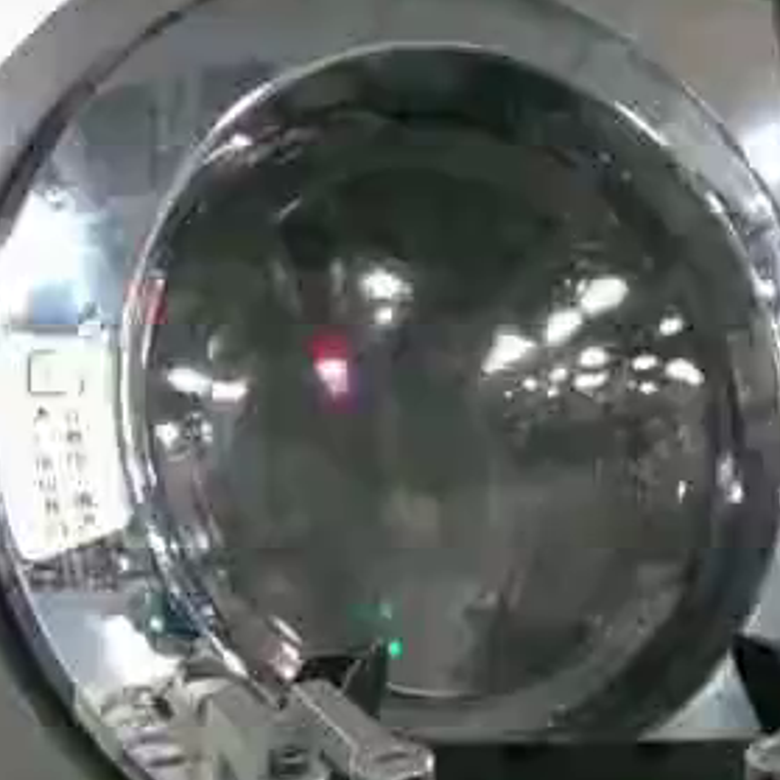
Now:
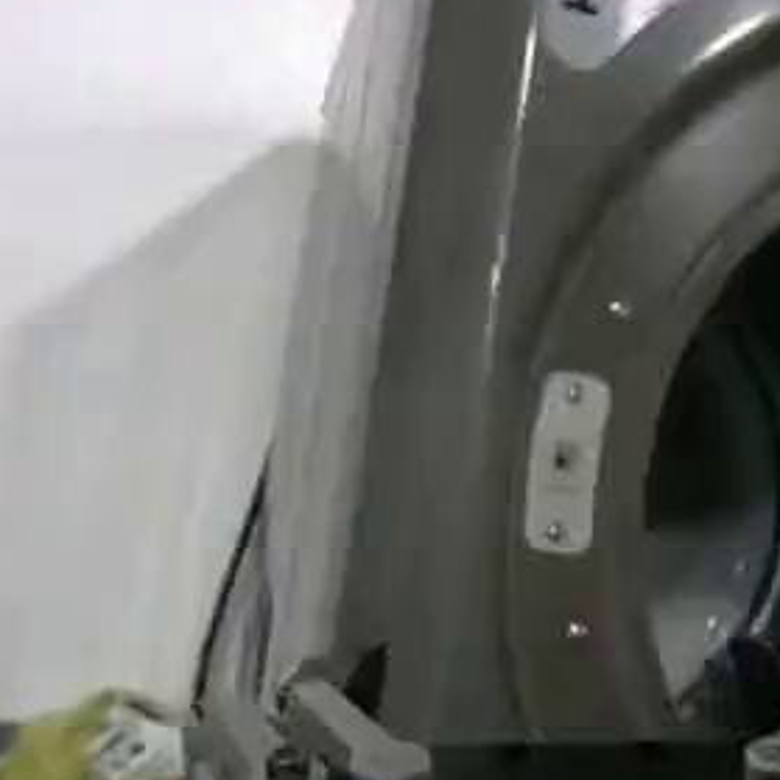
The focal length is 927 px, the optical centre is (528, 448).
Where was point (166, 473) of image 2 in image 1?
out of view
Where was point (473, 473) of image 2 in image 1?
out of view
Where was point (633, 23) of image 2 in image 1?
out of view
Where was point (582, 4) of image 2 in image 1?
out of view
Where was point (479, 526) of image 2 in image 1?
out of view
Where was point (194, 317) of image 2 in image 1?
out of view
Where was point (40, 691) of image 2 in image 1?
out of view
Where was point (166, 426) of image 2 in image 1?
out of view
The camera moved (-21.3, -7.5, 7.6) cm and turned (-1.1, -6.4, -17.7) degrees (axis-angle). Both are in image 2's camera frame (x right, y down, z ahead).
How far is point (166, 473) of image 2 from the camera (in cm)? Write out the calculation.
Same point in image 1: out of view, so can't triangulate
Depth by eye ≈ 108.0 cm
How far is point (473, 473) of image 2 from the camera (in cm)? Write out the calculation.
Same point in image 1: out of view, so can't triangulate
Depth by eye ≈ 40.5 cm
